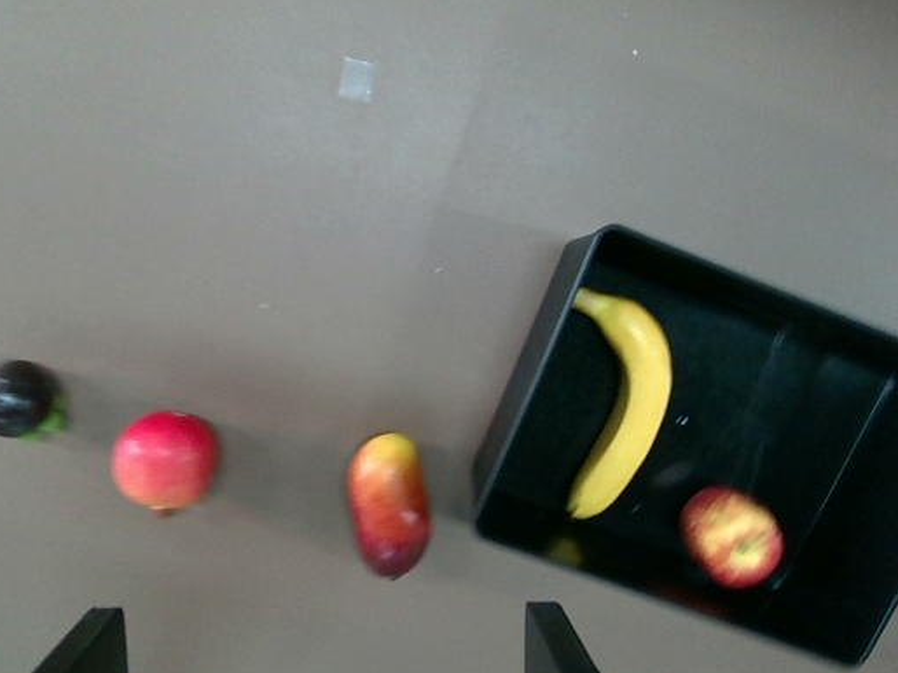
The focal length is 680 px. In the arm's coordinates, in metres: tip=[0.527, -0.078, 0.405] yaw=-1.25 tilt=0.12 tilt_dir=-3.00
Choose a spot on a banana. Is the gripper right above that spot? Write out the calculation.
Banana: pixel (628, 395)
Spot straight below the gripper: (370, 339)
Gap right in the picture ≈ 0.204 m
Gap up in the picture ≈ -0.042 m
Picture right, in the arm's axes = (cos(yaw), sin(yaw)) = (cos(-1.25), sin(-1.25)) = (0.315, -0.949)
Picture up, in the arm's axes = (-sin(yaw), cos(yaw)) = (0.949, 0.315)
Move = gap right × picture right + gap up × picture up = 0.204 × (0.315, -0.949) + (-0.042) × (0.949, 0.315) = (0.024, -0.207) m
Goal = tip + move = (0.527, -0.078) + (0.024, -0.207) = (0.551, -0.285) m
Length of the move = √(0.024² + (-0.207)²) = 0.208 m
Lined up (within 0.02 m)? 0.208 ≥ 0.02, so no
